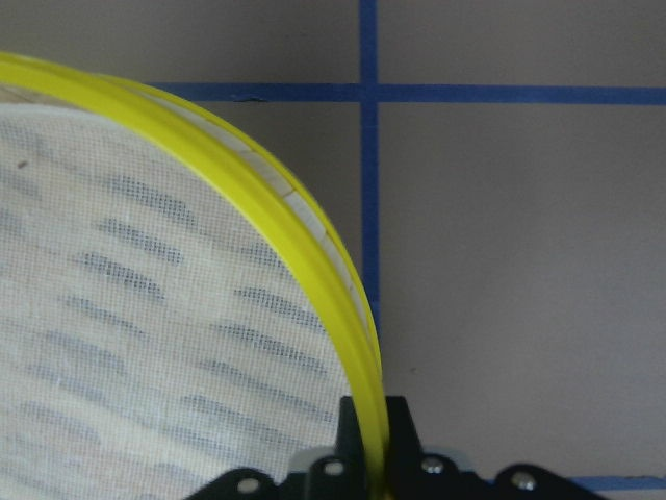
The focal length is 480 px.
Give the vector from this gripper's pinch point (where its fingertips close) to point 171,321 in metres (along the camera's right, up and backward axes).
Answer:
(-0.067, 0.035, -0.001)

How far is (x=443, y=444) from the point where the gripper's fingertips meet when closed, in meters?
0.155

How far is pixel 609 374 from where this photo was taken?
0.294 metres

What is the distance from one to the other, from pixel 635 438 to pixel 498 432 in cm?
8.9

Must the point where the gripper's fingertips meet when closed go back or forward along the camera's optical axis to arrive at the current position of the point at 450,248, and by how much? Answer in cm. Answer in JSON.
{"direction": "forward", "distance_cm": 12.1}

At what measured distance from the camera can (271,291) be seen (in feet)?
0.483

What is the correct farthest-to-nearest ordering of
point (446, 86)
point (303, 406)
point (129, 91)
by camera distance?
point (446, 86) > point (303, 406) > point (129, 91)

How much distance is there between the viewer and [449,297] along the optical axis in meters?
0.283

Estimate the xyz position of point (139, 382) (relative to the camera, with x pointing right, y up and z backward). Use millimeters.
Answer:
(-70, -48, -168)

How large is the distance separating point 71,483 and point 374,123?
0.220 meters

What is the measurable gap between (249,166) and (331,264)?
0.088 feet

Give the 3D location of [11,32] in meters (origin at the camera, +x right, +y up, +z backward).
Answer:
(-0.180, 0.118, -0.262)

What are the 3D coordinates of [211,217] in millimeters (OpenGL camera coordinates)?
(-38, 9, -144)

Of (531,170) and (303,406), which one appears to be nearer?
(303,406)

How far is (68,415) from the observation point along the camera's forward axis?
0.173 metres

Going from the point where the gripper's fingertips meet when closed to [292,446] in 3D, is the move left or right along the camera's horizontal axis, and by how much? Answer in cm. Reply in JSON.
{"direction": "left", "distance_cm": 2.6}

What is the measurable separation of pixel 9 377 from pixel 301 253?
0.461 ft

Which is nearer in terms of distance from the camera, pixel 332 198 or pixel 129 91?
pixel 129 91

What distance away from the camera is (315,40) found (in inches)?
10.54

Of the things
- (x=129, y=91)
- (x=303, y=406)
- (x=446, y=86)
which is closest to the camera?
(x=129, y=91)

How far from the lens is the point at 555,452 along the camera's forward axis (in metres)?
0.298

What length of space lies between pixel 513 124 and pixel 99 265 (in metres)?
0.227

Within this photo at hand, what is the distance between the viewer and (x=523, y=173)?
27.9 centimetres

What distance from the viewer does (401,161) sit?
276 millimetres

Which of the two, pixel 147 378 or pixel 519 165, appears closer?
pixel 147 378

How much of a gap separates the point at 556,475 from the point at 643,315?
0.229m

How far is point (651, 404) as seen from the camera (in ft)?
0.978
